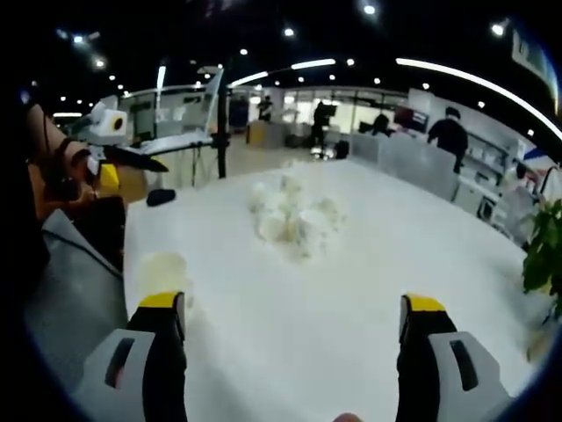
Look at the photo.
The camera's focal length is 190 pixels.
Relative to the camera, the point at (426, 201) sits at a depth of 66.5 centimetres.
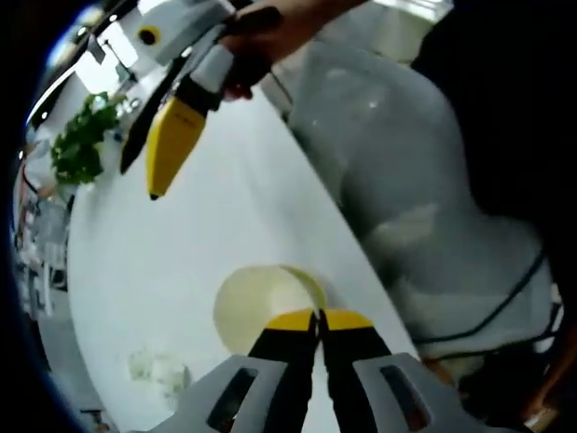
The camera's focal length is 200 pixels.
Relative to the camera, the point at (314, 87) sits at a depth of 25.4 centimetres.
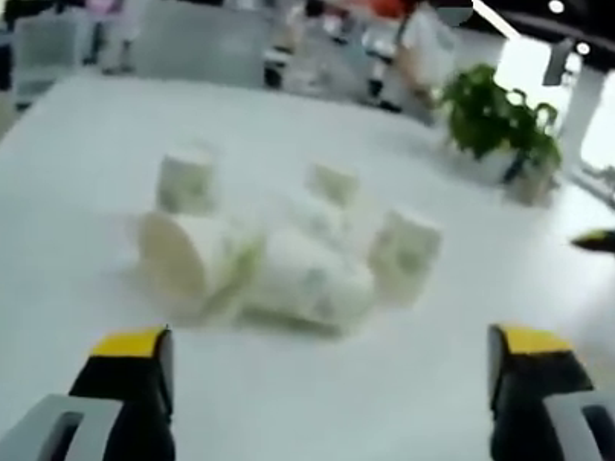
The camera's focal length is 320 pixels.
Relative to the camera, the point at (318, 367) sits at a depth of 22.0 centimetres.
